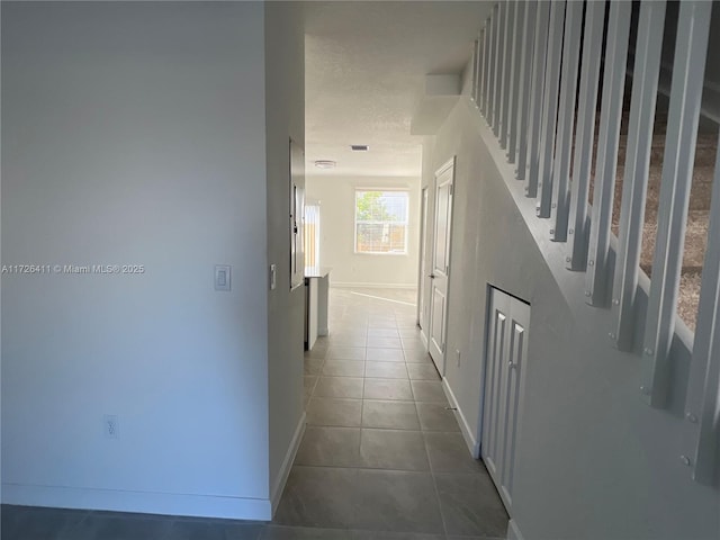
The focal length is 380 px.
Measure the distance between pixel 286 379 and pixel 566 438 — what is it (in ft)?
4.62

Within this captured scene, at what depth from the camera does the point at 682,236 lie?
763 millimetres

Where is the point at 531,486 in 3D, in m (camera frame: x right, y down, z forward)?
(0.70, 0.89, 1.55)

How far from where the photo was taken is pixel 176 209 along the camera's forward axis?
1.70 meters

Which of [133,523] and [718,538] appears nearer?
[718,538]

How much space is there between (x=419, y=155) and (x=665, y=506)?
600 cm

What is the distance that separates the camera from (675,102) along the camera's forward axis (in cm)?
76

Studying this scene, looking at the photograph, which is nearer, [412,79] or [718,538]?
[718,538]

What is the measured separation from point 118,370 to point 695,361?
6.89ft

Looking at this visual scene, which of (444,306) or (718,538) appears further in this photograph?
(444,306)

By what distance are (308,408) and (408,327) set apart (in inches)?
111

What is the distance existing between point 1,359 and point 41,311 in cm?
33

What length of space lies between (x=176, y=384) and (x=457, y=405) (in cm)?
202

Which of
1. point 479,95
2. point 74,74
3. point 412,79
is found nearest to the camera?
point 74,74

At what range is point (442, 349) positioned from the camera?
3596 millimetres

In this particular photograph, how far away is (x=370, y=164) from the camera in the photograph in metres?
7.31

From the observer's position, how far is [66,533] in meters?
1.75

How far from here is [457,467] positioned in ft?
7.43

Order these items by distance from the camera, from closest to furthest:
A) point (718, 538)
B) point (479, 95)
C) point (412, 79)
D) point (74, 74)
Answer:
point (718, 538)
point (74, 74)
point (479, 95)
point (412, 79)

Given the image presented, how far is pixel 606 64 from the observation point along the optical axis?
104 centimetres

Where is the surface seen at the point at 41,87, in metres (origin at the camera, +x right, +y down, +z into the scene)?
(-1.41, -0.81, 1.67)

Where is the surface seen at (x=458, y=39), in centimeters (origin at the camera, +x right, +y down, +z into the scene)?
(64, -149, 245)

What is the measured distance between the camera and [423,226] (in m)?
5.11
